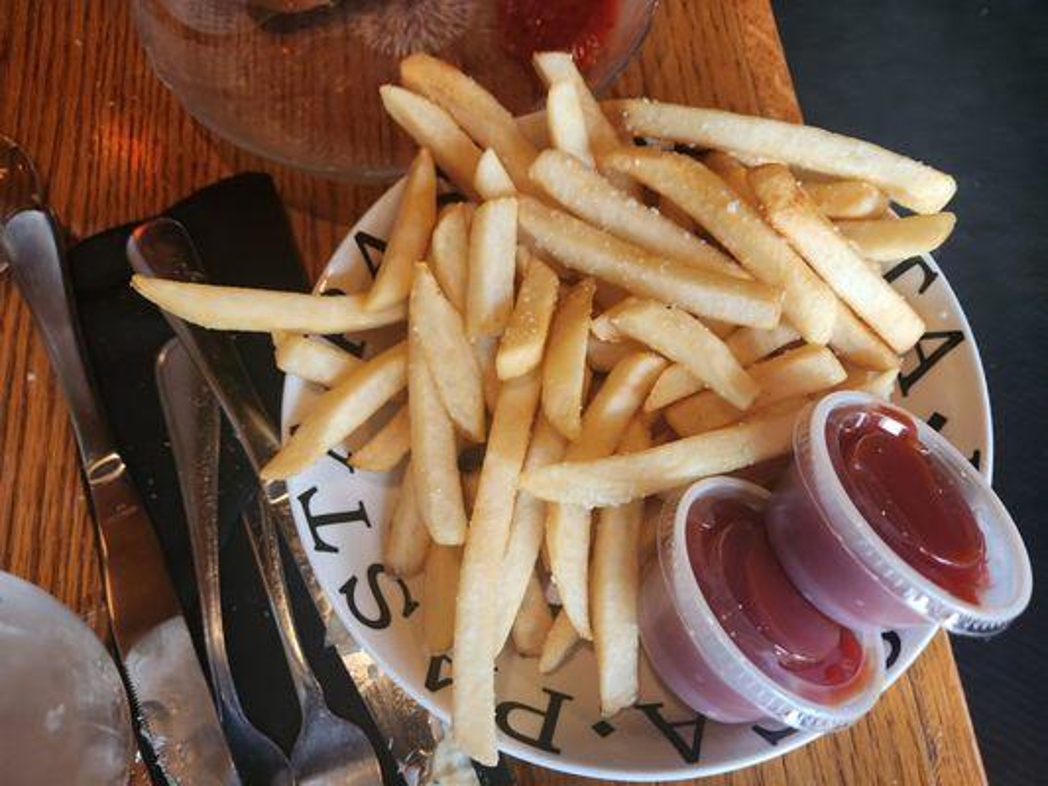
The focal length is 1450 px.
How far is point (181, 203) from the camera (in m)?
0.43
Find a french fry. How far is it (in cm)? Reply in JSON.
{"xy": [488, 570], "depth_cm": 33.5}
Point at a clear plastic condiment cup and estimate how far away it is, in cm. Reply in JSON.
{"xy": [866, 557], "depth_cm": 31.8}
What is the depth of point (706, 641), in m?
0.32
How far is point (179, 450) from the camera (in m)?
0.40
